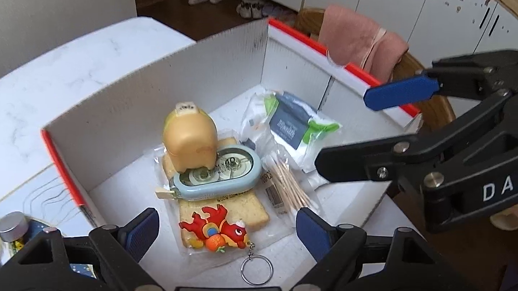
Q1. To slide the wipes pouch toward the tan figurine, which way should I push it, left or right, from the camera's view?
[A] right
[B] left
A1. [B]

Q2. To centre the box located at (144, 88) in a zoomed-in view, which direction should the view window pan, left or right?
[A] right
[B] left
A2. [B]

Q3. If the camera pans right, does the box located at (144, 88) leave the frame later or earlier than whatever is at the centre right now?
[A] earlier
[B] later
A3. [A]

